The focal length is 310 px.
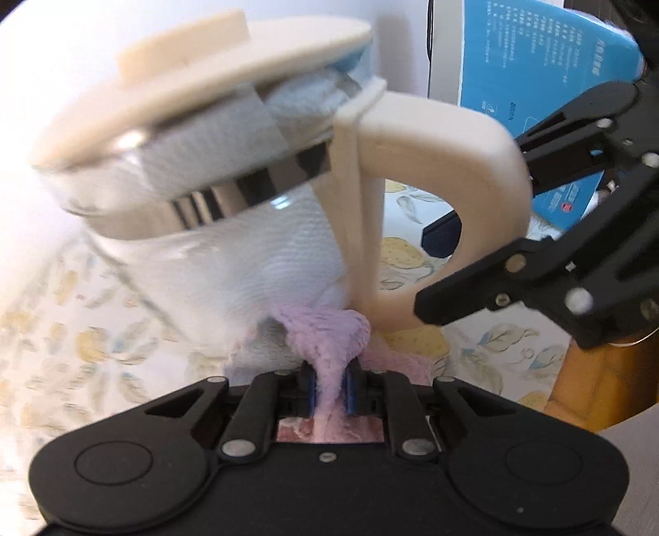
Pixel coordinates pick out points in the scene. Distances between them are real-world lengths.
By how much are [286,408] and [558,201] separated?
0.295 metres

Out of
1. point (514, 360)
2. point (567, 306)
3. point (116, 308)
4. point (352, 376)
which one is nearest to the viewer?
point (567, 306)

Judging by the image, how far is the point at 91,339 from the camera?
0.213 m

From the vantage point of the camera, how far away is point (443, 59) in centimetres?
44.8

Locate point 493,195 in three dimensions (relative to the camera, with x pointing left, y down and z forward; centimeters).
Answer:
(-5.2, -2.8, 8.5)

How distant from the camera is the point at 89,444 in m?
0.045

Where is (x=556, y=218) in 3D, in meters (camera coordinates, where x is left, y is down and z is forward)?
(-0.224, -0.064, 0.240)

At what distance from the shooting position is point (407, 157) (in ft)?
0.286

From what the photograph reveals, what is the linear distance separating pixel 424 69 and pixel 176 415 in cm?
93.1

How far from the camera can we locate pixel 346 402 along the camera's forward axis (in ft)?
0.380

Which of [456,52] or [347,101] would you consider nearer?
[347,101]

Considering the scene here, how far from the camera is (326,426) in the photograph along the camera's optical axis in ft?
0.368

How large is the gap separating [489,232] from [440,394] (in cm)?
5.7

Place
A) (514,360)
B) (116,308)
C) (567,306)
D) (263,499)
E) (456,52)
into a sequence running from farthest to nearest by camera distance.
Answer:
(456,52), (116,308), (514,360), (567,306), (263,499)

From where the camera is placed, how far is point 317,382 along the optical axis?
4.64 inches

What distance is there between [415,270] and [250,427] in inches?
7.34

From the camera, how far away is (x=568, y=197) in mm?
220

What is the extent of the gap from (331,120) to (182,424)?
9.1cm

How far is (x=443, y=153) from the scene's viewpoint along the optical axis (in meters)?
0.081

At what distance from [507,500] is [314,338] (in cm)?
9.7

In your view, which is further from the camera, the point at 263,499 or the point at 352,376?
the point at 352,376

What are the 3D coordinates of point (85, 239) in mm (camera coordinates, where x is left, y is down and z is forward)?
(317, -56, 302)

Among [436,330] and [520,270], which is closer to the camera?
[520,270]
